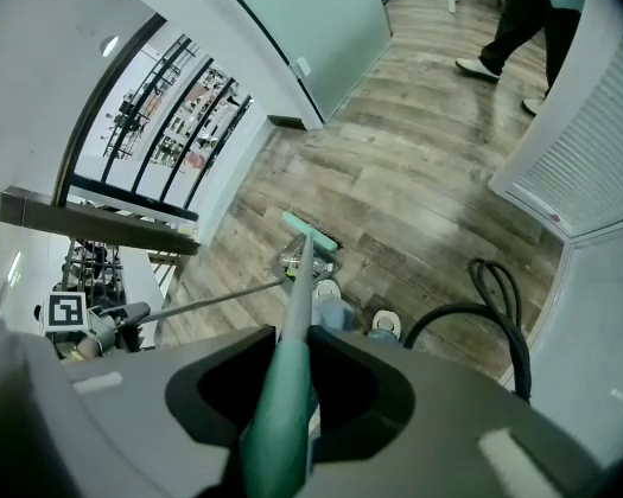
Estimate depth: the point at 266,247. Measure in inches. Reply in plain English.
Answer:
Judging by eye, the point at 266,247 is 40.2 inches from the camera.
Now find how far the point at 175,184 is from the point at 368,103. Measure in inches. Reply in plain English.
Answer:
The 3D distance between the point at 368,103 and the point at 175,184 comes to 51.9 inches.
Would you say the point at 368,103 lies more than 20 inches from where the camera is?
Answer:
yes
